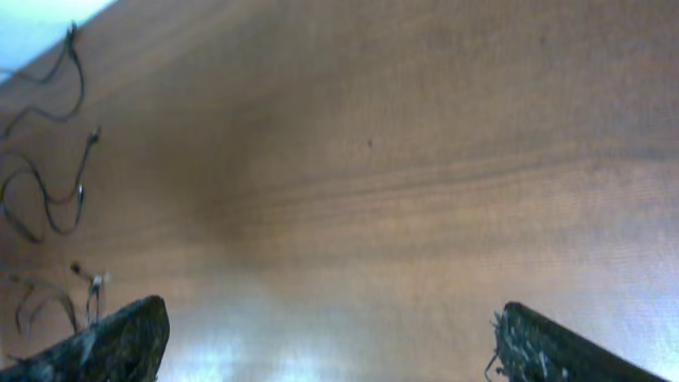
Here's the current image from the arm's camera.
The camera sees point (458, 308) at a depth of 331 millimeters.
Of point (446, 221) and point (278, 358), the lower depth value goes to point (446, 221).
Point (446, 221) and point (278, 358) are 269 millimeters apart.
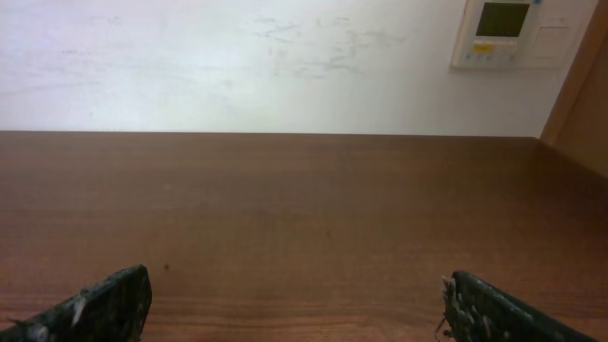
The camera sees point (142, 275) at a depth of 91 millimeters.
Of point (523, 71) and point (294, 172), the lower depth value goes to point (294, 172).
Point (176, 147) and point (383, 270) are 412 millimeters apart.
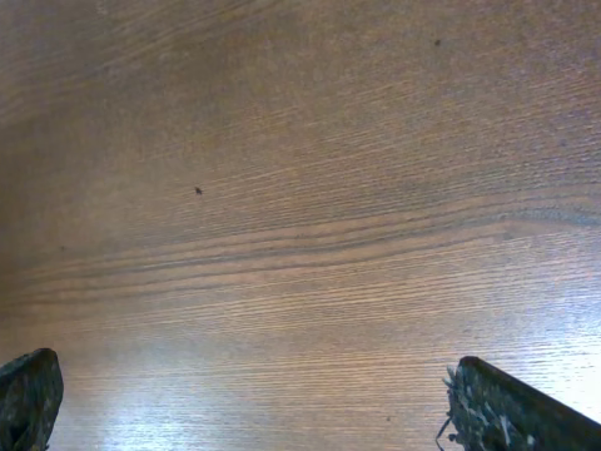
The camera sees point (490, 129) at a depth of 245 millimeters.
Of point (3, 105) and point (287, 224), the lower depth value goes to point (287, 224).
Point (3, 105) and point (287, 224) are 271 millimeters apart.
